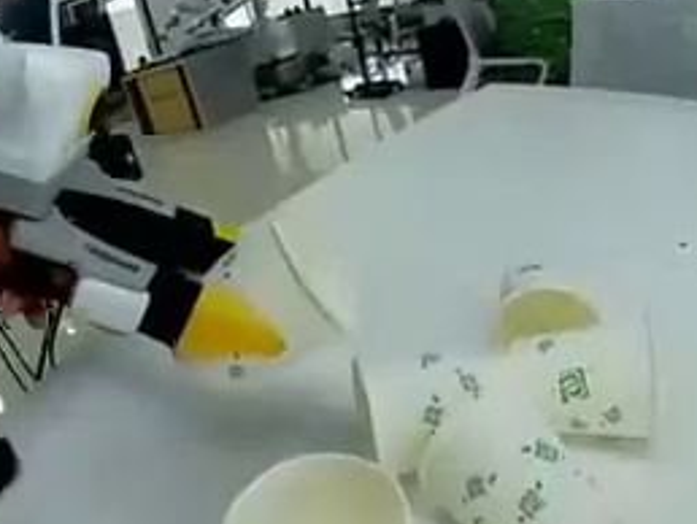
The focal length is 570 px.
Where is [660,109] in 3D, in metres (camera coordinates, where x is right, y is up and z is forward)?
(0.518, 0.275, 0.833)

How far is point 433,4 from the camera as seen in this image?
158.78 inches

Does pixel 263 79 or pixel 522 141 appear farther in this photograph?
pixel 263 79

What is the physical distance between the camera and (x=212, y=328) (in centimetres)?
24.1

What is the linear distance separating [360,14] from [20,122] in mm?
4791

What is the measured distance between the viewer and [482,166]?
2.336 ft

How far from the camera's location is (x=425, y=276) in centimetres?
50.0

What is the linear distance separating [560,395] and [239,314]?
6.76 inches

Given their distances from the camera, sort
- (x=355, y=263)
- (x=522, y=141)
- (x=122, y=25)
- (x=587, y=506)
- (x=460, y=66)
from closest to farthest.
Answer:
(x=587, y=506) < (x=355, y=263) < (x=522, y=141) < (x=460, y=66) < (x=122, y=25)

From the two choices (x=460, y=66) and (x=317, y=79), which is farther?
(x=317, y=79)

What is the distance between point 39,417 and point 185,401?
0.154 meters

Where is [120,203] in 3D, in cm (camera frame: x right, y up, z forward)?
(-11.7, 3.3, 27.7)

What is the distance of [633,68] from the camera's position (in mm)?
930

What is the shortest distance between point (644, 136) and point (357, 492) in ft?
2.356

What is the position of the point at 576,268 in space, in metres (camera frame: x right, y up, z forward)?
(0.197, -0.002, 0.465)

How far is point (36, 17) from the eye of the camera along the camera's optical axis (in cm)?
43.0

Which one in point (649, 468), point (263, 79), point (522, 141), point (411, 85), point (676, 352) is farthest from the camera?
point (263, 79)

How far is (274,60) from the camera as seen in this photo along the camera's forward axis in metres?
4.773

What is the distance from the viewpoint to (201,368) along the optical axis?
0.452 m

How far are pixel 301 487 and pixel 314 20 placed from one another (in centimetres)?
514.9

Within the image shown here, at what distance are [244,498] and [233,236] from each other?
15.4cm

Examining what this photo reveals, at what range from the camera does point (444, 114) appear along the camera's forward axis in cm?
96.4

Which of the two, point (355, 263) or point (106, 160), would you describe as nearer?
point (355, 263)
